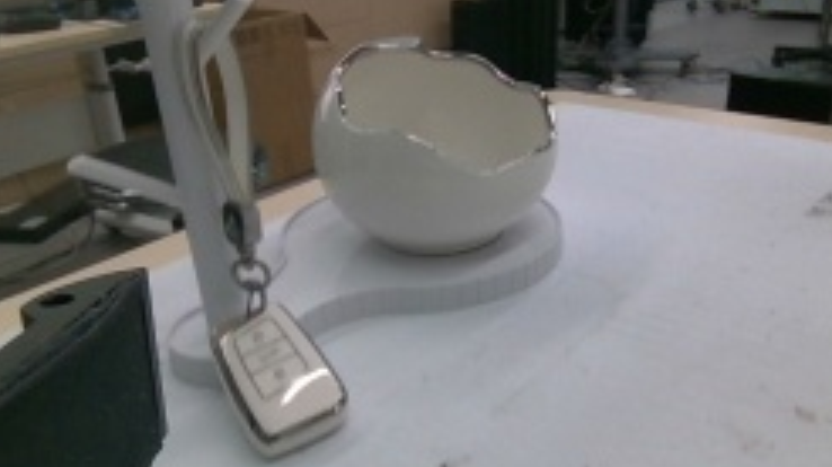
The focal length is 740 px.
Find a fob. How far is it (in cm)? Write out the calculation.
Location: (279, 377)
Endpoints: (236, 402), (323, 358)
Size in the image = √((323 − 236)² + (402 − 358)²) = 97 px
True size ≈ 3.9 cm
Distance = focal length × true size ÷ size in the image = 740 × 3.9 ÷ 97 = 29.8 cm
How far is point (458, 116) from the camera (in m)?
0.448
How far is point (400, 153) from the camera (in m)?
0.353
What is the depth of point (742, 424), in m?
0.288
